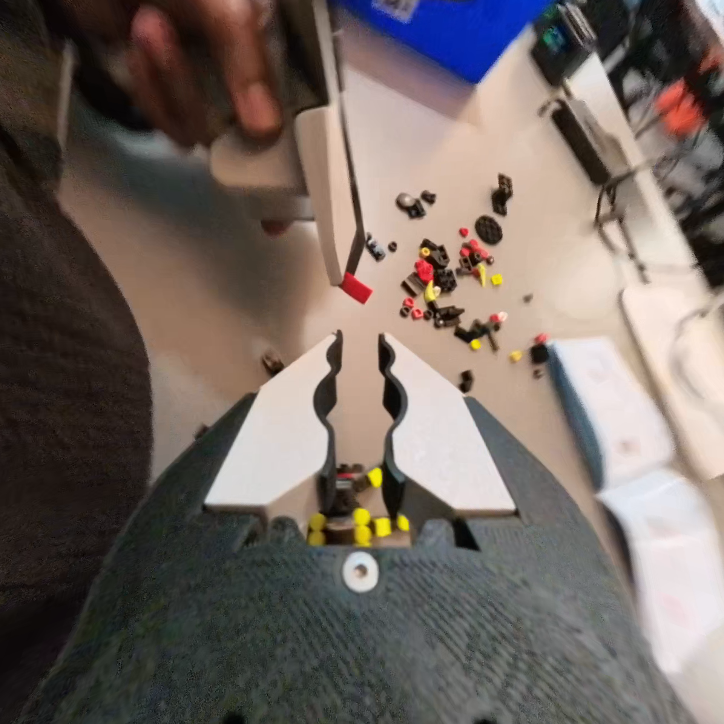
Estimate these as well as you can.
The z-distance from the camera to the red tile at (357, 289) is 13.8 cm.
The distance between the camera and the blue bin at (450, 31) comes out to 32.5 cm.
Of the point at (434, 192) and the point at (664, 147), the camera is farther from the point at (664, 147).
